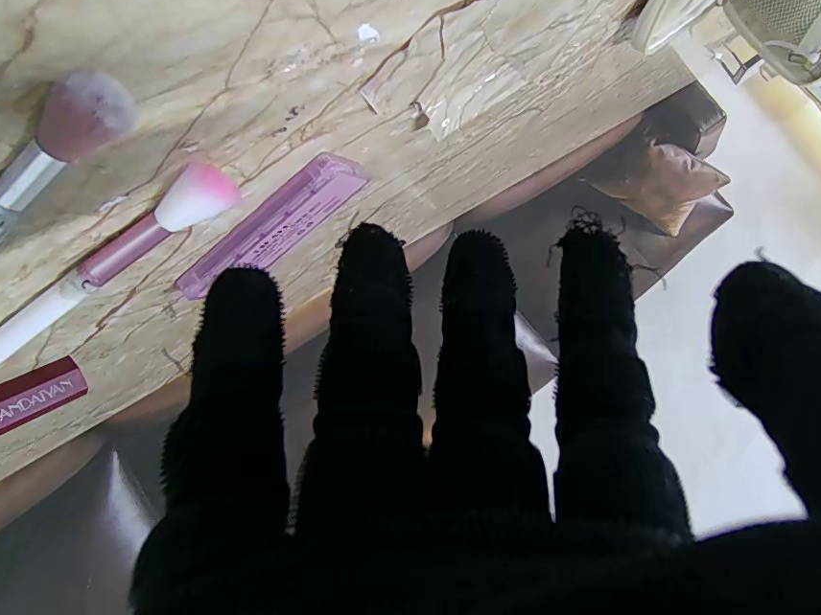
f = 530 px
- the mauve-headed brush at <86, 120> depth: 13.9 centimetres.
- camera-to-pink case at <329, 180> distance: 27.7 centimetres.
- the pink case at <329, 180> actual length: 12.3 centimetres.
- the pink-tipped brush at <201, 194> distance to camera: 21.0 centimetres.
